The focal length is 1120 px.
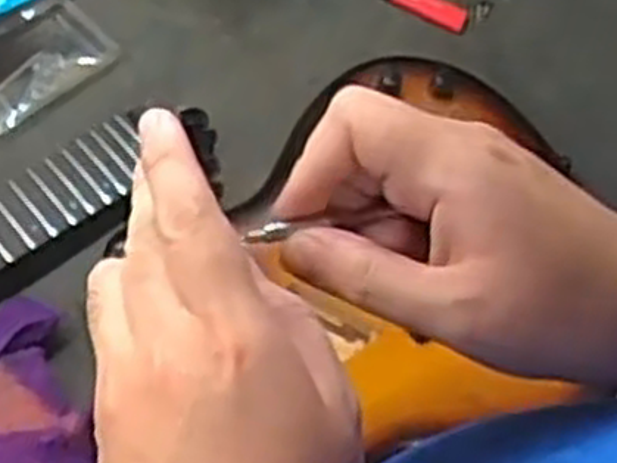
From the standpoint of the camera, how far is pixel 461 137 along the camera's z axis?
15.82 inches

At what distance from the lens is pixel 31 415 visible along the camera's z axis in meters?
0.735

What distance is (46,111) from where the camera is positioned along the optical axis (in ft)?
2.926

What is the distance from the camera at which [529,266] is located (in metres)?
0.399

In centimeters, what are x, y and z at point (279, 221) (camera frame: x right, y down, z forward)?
(-1.2, -0.4, 41.9)

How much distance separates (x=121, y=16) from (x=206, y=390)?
2.106 ft

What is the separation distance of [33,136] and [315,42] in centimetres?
27.1

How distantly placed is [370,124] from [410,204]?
0.109 ft

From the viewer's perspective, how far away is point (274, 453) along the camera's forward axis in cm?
35.1

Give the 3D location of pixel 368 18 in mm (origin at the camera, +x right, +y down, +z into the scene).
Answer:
(53, -192, 1019)

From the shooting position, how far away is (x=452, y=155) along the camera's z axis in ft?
1.302

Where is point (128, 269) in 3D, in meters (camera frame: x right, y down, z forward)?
(-0.063, 0.013, 0.392)

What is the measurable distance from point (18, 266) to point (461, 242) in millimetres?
485

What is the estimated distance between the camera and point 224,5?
3.244 feet

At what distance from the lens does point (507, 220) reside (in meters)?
0.396

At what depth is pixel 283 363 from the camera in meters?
0.361

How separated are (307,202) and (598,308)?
105 millimetres
